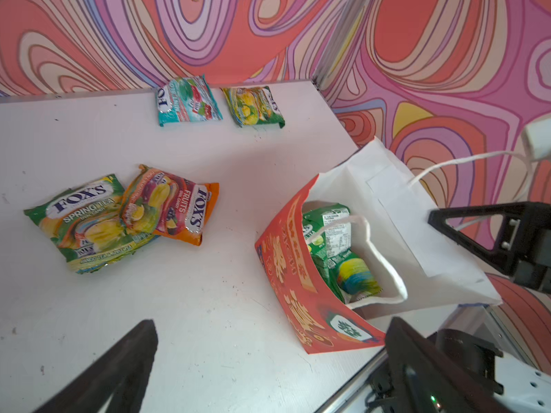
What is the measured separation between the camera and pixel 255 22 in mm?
590

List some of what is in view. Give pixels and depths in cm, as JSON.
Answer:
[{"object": "green pouch", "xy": [87, 221], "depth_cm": 35.4}, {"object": "orange pouch", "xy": [177, 207], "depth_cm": 40.7}]

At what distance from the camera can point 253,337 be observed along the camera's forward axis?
396mm

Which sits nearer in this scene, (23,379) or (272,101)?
(23,379)

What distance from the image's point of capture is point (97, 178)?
42.4 cm

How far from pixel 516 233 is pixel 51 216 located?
57.9cm

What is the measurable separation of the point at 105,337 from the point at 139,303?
5.6 cm

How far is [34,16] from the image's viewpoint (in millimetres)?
389

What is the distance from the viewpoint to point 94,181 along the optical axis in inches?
16.51

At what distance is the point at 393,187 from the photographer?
11.66 inches

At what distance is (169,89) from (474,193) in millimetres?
745

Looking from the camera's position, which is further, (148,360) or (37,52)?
(37,52)

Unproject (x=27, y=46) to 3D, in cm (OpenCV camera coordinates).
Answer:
(-46.8, -28.2, 41.2)

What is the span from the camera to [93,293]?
346 mm

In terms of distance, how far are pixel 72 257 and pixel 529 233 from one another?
0.545m

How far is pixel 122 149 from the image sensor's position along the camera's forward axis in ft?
1.529

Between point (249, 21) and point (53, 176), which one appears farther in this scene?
point (249, 21)

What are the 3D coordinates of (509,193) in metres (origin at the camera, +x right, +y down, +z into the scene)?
(0.497, -0.026, 0.512)
